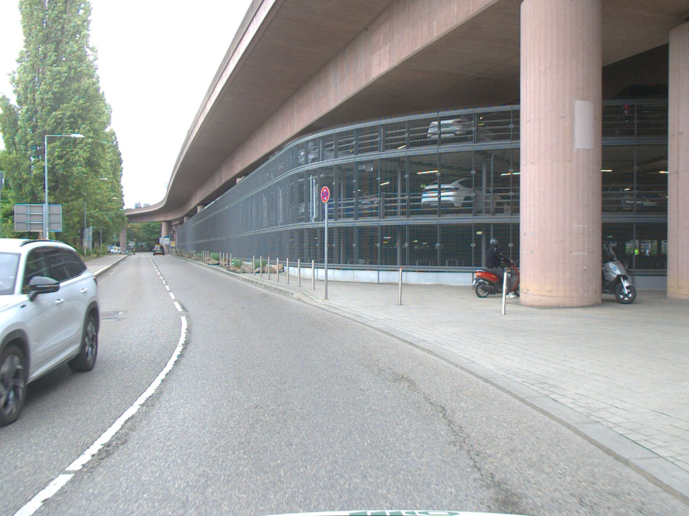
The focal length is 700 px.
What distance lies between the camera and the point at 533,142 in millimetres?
17051

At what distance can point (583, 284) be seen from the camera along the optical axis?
1659 centimetres

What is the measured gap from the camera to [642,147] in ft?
82.3

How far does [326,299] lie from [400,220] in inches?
368

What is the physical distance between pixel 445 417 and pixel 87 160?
182ft

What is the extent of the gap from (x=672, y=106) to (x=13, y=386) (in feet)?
59.7

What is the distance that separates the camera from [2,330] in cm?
643

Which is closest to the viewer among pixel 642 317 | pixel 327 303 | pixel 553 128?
pixel 642 317

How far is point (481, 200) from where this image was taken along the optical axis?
29.0 meters

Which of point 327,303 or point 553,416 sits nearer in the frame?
point 553,416

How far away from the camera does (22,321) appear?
21.8 ft

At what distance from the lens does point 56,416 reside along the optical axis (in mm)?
6498

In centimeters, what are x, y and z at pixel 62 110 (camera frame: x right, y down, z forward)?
(-2279, -1141, 5697)

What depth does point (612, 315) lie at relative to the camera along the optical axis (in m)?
14.1

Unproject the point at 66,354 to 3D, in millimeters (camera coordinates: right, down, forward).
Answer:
(-3164, 1050, 8037)

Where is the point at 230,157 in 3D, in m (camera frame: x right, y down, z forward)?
(-11.14, -9.41, 68.27)

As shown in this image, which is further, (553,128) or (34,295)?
(553,128)

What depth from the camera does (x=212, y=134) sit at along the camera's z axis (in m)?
56.8

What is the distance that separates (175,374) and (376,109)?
1014 inches

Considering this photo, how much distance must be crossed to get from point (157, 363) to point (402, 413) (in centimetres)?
433

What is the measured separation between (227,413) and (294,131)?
117ft

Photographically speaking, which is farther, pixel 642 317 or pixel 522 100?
pixel 522 100

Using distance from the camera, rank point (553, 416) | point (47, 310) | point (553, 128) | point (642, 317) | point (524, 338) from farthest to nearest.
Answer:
point (553, 128)
point (642, 317)
point (524, 338)
point (47, 310)
point (553, 416)
